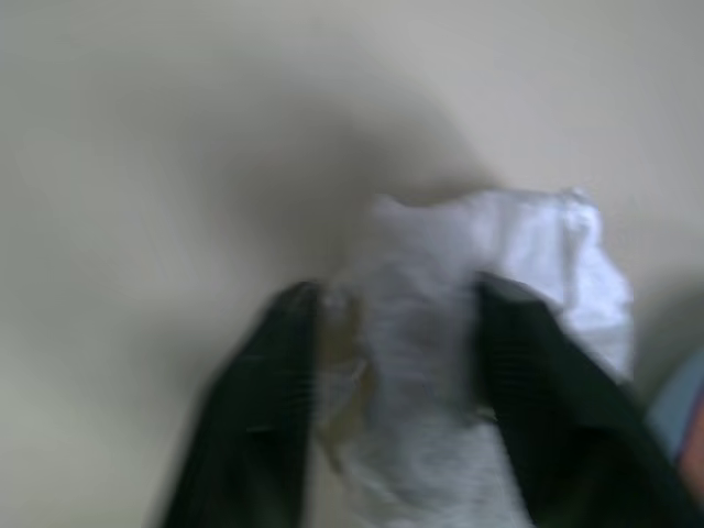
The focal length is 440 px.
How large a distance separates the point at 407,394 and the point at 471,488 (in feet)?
0.080

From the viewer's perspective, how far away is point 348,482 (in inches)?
3.58

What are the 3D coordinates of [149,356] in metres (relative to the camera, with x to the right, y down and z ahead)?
(-0.042, 0.020, 0.091)

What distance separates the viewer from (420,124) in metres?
0.138

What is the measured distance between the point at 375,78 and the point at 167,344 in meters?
0.098

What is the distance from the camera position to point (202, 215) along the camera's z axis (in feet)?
0.348

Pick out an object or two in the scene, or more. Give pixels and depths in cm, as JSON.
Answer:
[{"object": "crumpled white paper wad", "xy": [439, 363], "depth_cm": 8.5}]

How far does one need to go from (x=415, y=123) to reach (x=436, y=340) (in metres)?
0.078

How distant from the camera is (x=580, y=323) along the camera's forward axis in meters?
0.103

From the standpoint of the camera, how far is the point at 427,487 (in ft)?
0.280

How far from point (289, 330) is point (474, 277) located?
4.1cm

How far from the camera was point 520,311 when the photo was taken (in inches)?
3.00

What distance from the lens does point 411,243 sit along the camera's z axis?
0.300 feet

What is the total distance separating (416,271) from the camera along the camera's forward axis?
0.089m

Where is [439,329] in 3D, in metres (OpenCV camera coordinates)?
(0.018, 0.013, 0.087)
